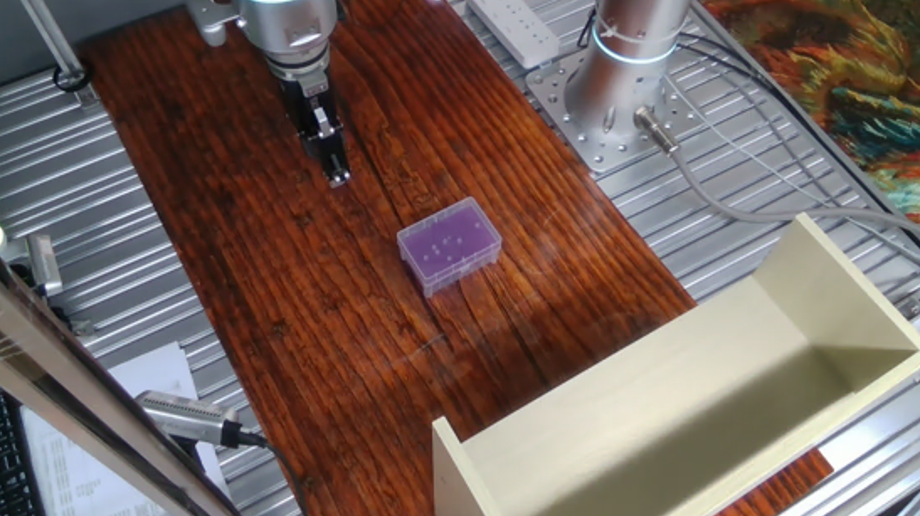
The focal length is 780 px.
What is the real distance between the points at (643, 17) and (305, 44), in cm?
49.6
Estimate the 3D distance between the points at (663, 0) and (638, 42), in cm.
8.0
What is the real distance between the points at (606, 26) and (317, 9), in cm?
49.8
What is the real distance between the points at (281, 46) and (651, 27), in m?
0.535
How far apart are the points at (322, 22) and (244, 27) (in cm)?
7.7
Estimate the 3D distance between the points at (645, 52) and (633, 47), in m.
0.020
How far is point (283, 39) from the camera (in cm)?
75.4
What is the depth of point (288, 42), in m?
0.759
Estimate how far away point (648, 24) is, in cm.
104.8
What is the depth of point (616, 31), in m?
1.081
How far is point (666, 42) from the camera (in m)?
1.092
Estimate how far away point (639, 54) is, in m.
1.099
